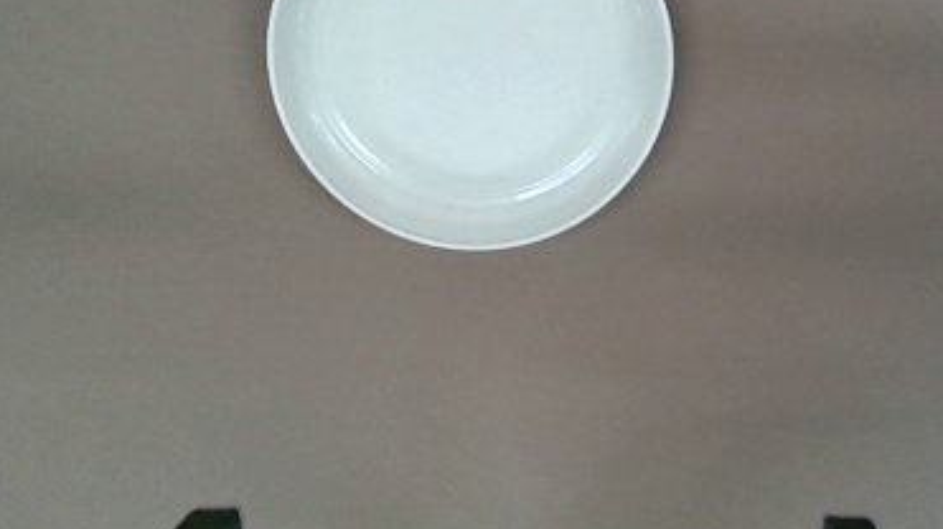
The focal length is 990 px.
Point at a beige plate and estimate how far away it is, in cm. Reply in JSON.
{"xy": [468, 57], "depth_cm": 50.2}
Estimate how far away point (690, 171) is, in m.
0.539
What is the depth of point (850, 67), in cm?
52.2
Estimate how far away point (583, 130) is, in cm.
51.8
